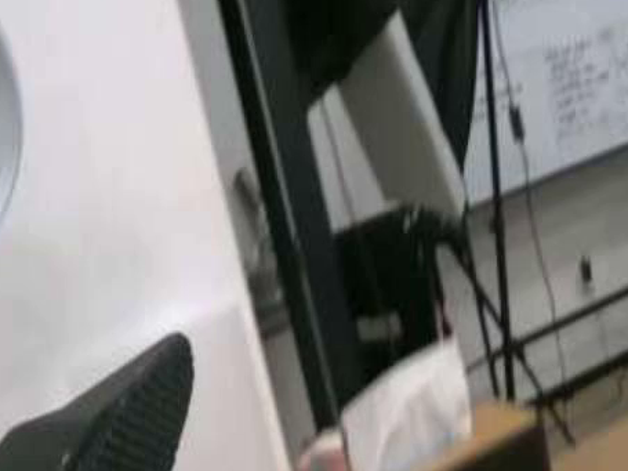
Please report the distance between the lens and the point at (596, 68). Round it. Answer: ~2.6 m.
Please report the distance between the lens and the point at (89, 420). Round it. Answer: ~0.1 m.
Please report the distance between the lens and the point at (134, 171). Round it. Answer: ~0.6 m.
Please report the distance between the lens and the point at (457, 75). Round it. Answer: ~1.3 m.
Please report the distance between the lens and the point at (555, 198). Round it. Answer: ~2.8 m.
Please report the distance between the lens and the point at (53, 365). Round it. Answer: ~0.6 m.
